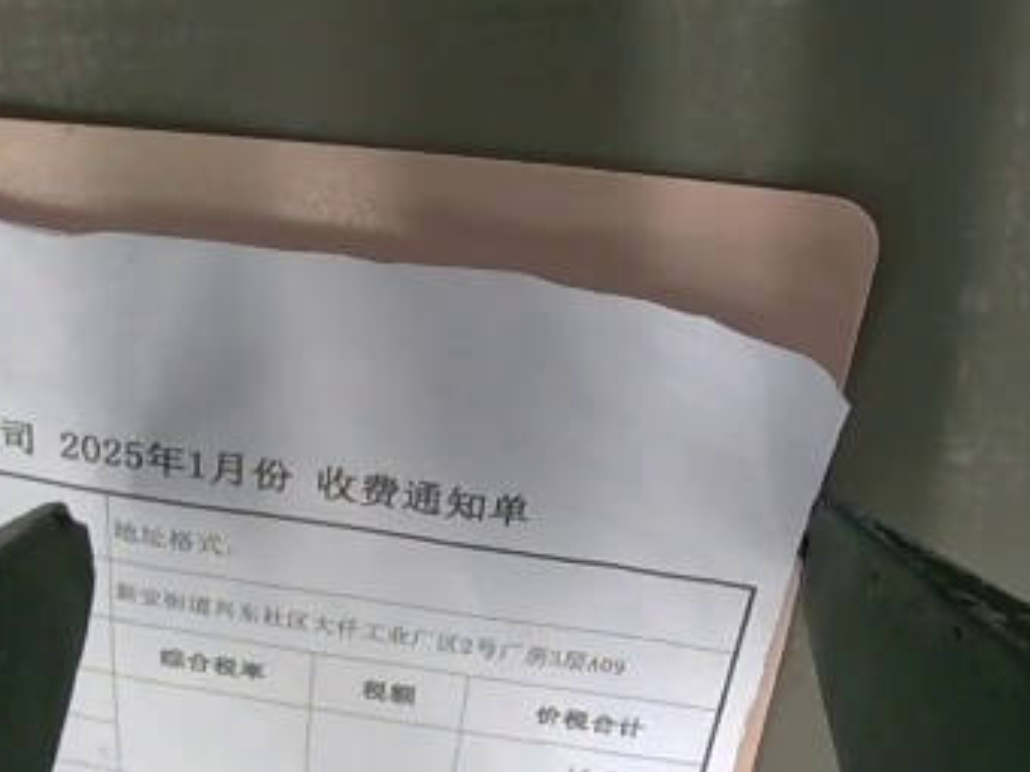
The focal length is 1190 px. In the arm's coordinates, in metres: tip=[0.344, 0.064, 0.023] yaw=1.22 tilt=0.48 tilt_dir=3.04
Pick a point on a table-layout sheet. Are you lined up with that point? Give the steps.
Table-layout sheet: at (449, 534)
Where the gripper would land: (449, 505)
Error right in the picture ~ -0.001 m
Error up in the picture ~ -0.004 m
Picture right, in the arm's axes = (cos(yaw), sin(yaw)) = (cos(1.22), sin(1.22)) = (0.344, 0.939)
Picture up, in the arm's axes = (-sin(yaw), cos(yaw)) = (-0.939, 0.344)
Move = error right * picture right + error up * picture up = -0.001 * (0.344, 0.939) + (-0.004) * (-0.939, 0.344) = (0.003, -0.002) m
Goal = tip + move = (0.344, 0.064) + (0.003, -0.002) = (0.347, 0.062) m
Distance to move = sqrt(0.003**2 + (-0.002)**2) = 0.004 m
Lined up (within 0.02 m)? 0.004 < 0.02, so yes
